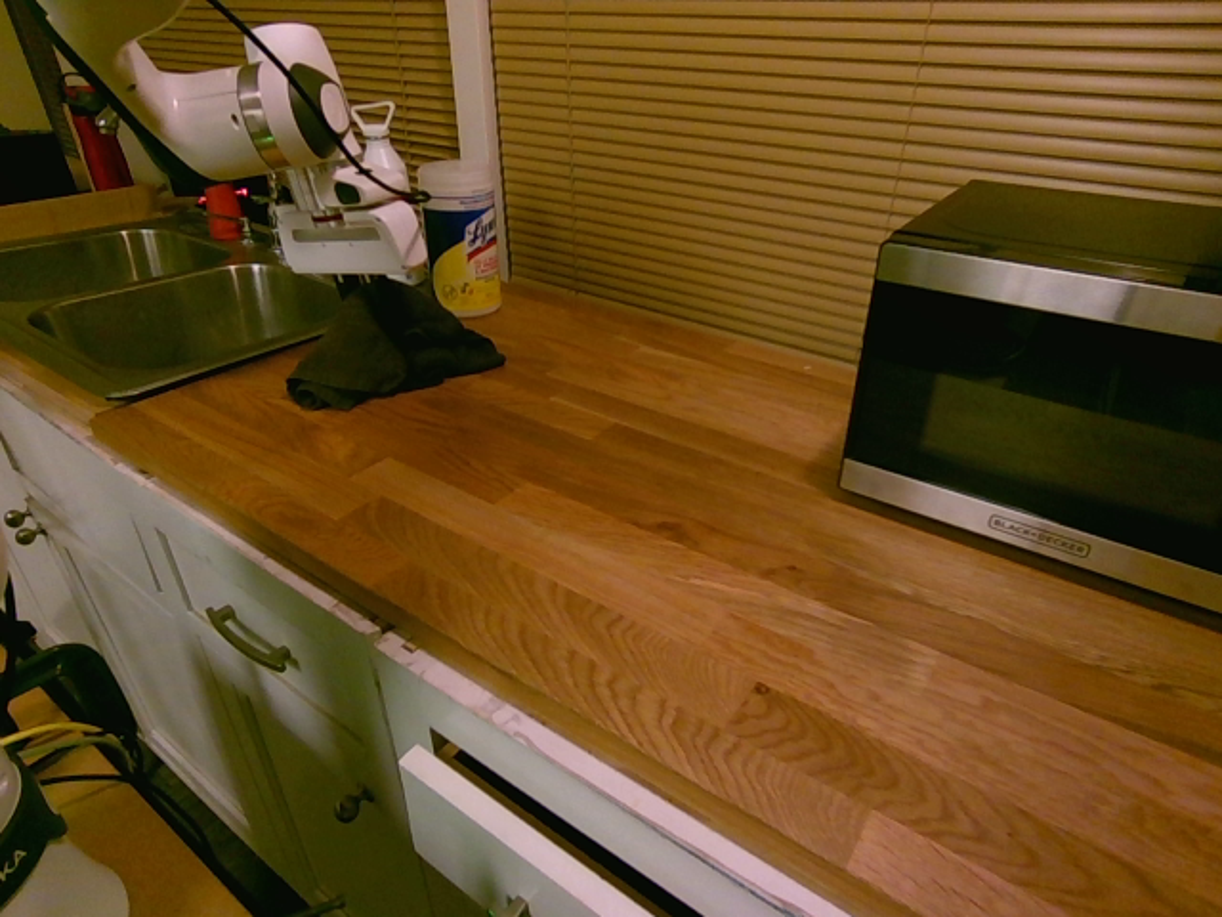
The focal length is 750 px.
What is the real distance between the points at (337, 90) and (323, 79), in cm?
3.4
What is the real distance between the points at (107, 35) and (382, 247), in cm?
31.8
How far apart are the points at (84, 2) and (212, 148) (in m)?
0.201
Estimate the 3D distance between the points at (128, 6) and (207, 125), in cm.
19.1
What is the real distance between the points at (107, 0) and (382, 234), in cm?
33.4
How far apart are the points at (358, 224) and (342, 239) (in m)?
0.034
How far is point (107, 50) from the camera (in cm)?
56.0
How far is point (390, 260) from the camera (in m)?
0.834
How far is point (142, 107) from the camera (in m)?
0.643
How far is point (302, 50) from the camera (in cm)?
74.3
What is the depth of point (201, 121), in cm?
69.0
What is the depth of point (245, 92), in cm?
68.6
